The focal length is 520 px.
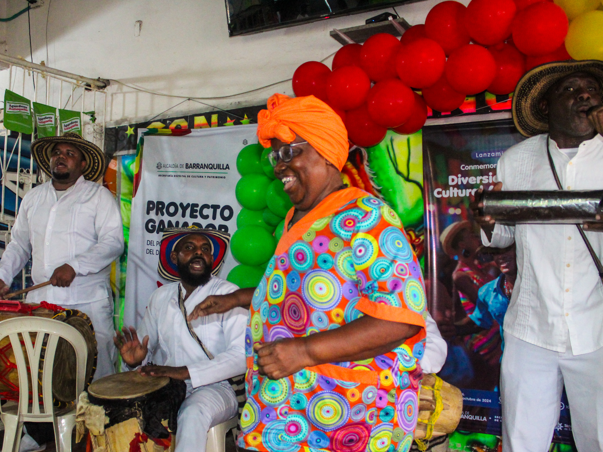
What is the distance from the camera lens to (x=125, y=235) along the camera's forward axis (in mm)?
5373

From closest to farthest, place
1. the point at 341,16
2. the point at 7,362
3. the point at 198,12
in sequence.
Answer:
the point at 7,362
the point at 341,16
the point at 198,12

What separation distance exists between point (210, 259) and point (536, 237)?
202 centimetres

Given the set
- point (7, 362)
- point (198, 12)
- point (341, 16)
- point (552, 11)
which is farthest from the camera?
point (198, 12)

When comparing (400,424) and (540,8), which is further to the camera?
(540,8)

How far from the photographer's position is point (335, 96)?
320cm

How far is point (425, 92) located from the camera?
3.30 metres

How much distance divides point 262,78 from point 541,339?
11.2 feet

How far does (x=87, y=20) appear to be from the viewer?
6032 mm

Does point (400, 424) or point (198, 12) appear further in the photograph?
point (198, 12)

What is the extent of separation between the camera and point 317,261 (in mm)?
1496

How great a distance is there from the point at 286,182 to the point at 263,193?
209 cm

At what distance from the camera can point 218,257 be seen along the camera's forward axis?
3.54 meters

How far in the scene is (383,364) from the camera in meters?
1.44

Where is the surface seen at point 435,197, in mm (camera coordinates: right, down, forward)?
(951, -202, 3681)

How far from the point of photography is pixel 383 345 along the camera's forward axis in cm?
139

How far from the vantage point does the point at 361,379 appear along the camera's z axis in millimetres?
1414

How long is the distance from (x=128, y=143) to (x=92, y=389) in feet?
10.9

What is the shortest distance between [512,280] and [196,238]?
2.12 meters

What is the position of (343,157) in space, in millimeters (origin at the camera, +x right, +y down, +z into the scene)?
(144, -235, 1781)

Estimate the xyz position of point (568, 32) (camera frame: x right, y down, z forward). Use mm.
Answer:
(1429, -1039, 2772)

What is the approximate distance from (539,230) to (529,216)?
0.31 m

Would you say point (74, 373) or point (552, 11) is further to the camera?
point (74, 373)
